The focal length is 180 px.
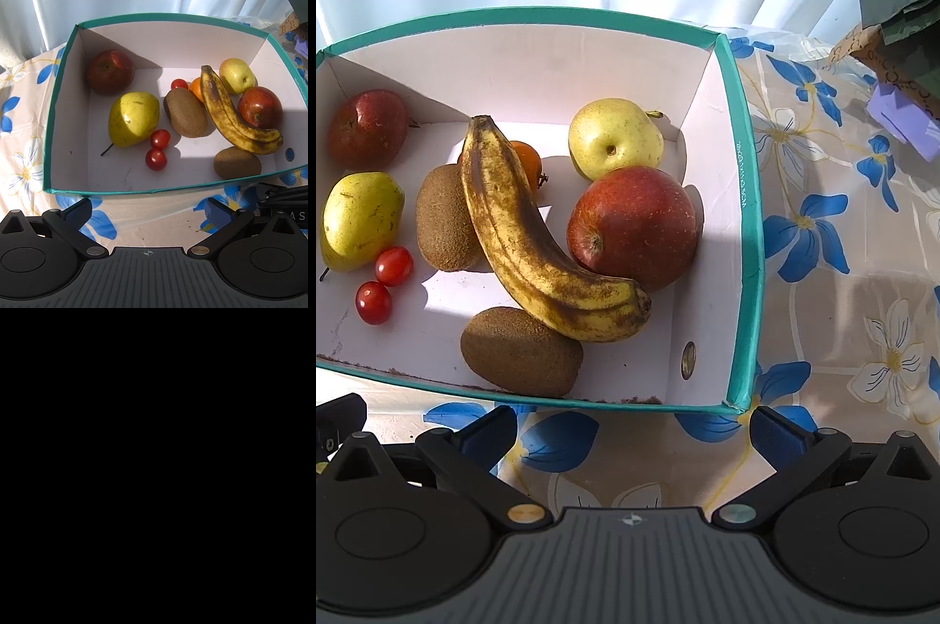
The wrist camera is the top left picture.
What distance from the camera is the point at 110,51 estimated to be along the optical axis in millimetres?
201

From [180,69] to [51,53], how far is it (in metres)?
0.271

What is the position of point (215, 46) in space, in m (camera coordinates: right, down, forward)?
(0.096, -0.165, 0.225)

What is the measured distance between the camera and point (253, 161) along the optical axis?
0.199 metres

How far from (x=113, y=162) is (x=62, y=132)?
0.089 m

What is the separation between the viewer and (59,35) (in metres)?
0.269

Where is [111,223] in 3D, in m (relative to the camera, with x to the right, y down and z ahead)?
(-0.052, 0.086, 0.204)

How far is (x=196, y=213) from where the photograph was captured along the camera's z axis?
0.694 feet

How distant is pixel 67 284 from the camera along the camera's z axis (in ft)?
0.128

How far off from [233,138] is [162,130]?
0.090 meters

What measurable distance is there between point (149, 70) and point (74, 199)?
8.97 inches

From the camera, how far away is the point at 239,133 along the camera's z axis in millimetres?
197

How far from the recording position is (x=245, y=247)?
5.8 cm

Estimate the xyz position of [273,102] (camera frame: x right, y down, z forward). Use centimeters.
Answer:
(16.3, -6.9, 19.4)

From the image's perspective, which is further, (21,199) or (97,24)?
(21,199)

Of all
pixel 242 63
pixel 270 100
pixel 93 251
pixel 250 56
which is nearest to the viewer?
pixel 93 251

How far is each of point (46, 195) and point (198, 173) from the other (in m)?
0.208

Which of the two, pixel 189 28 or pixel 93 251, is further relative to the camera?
pixel 189 28

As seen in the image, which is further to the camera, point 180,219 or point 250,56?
point 250,56

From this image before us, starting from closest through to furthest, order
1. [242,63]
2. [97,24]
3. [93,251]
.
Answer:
1. [93,251]
2. [97,24]
3. [242,63]

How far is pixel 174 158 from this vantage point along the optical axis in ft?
0.751

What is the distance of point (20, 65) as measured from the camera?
0.905 feet

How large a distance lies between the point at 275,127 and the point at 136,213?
217 millimetres
